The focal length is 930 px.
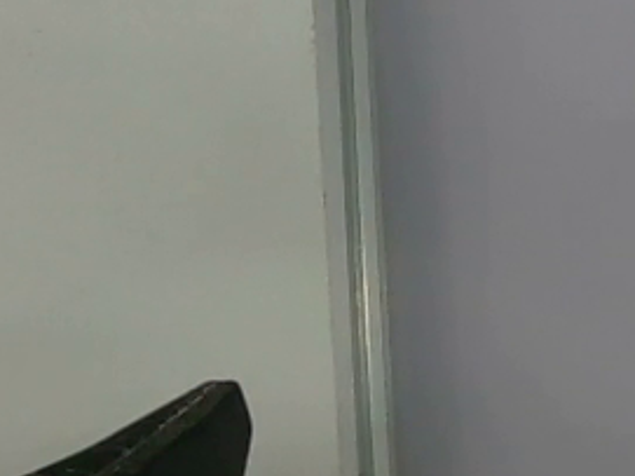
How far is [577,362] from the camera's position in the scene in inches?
15.51

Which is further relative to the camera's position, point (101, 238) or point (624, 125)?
point (101, 238)

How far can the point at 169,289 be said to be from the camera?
1.439ft

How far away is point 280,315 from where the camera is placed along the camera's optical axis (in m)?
0.460

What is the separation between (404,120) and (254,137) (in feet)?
0.283

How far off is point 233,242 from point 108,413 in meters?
0.097

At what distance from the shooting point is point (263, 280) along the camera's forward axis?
1.507 feet

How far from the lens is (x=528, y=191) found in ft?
1.388

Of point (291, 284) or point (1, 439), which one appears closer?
point (1, 439)

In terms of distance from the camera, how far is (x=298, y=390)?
0.458 meters

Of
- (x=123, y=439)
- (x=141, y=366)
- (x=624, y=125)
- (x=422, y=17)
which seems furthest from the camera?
(x=422, y=17)

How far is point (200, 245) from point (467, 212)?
130mm

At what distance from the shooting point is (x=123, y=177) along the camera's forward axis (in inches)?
17.24

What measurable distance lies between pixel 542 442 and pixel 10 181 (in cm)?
25.7

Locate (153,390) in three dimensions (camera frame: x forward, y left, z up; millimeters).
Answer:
(428, 72, -68)

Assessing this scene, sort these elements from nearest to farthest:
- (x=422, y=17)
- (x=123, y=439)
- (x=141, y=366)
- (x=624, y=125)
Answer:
(x=123, y=439), (x=624, y=125), (x=141, y=366), (x=422, y=17)

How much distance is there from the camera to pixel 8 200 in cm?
41.5

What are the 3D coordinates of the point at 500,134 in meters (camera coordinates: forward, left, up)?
(0.440, -0.088, 0.050)

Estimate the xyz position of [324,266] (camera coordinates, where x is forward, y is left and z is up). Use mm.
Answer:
(475, -5, -15)

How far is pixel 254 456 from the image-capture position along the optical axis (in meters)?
0.443

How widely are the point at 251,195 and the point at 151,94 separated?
6.5cm

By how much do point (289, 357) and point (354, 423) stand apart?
53 mm

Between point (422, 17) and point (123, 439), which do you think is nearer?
point (123, 439)
